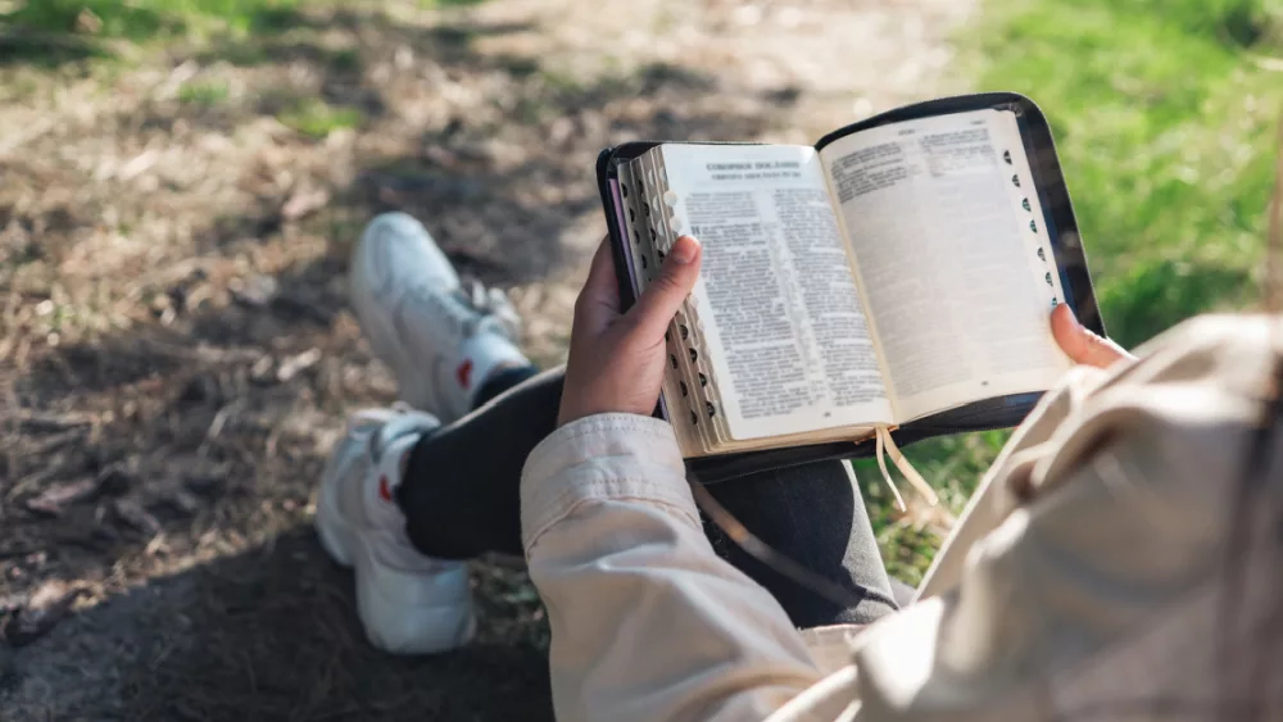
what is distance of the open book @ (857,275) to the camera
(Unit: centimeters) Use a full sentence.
The open book @ (857,275) lies at roughly 83.2 cm from the camera.
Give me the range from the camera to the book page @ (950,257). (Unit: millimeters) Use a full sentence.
From the viewpoint of this photo, the book page @ (950,257) is 820 mm away.
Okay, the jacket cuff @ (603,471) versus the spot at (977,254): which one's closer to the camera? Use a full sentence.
Checking the jacket cuff @ (603,471) against the spot at (977,254), the one with less depth is the jacket cuff @ (603,471).
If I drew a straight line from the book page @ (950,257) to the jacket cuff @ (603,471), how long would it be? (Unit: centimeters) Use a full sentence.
The straight-line distance between the book page @ (950,257) and the jacket cuff @ (603,471) is 25.8 cm.
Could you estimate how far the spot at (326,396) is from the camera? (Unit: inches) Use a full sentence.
Relative to the camera, the spot at (326,396) sits at a depth of 46.2 in.
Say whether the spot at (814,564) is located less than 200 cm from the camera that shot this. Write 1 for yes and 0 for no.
1
